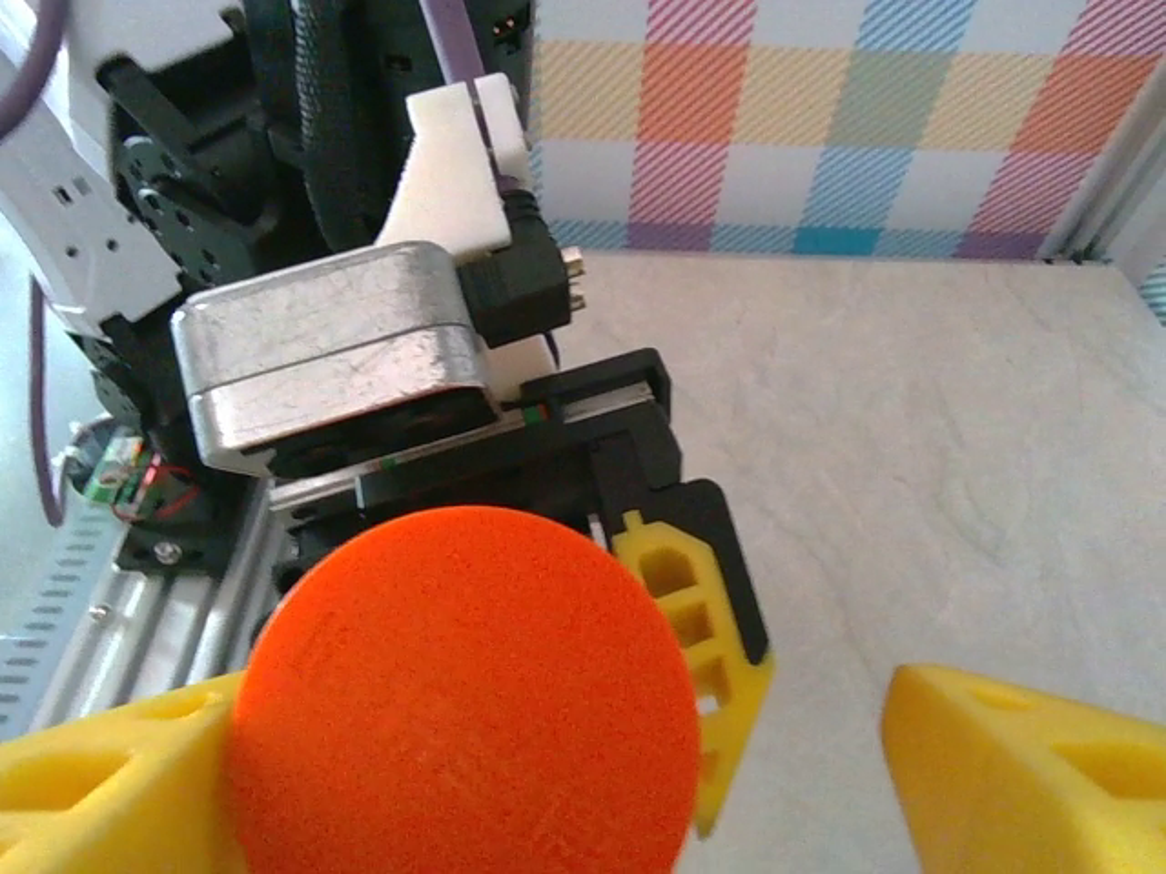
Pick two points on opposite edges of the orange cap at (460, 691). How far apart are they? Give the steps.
Physical size ≈ 4.7 cm
Opposite edges: (241, 691), (691, 691)
Size in pixels = 691 - 241 = 450 px
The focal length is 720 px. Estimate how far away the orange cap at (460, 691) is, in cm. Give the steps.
Depth = focal length × physical size / size in pixels = 720 × 4.7 / 450 = 7.5 cm
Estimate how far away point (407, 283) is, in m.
0.10
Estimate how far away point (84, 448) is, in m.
0.51
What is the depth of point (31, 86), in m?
0.20
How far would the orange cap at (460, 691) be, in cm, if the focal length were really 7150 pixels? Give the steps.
Depth = focal length × physical size / size in pixels = 7150 × 4.7 / 450 = 74.7 cm
